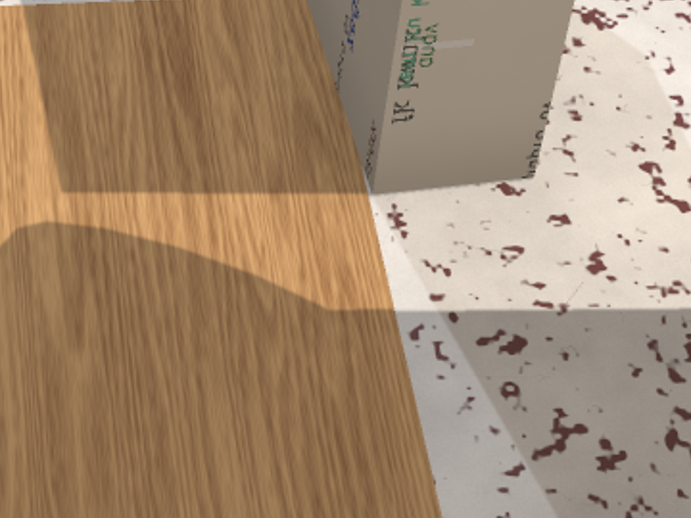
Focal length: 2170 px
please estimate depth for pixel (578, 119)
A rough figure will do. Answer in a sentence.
From the lens, pixel (578, 119) is about 33 inches away.
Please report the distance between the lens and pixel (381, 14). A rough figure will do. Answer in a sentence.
Pixel (381, 14) appears at a camera distance of 30 inches.
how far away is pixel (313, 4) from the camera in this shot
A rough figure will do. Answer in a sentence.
Measured from the camera, pixel (313, 4) is 33 inches away.
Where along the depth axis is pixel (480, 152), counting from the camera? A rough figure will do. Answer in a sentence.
From where the picture was taken, pixel (480, 152) is about 31 inches away.
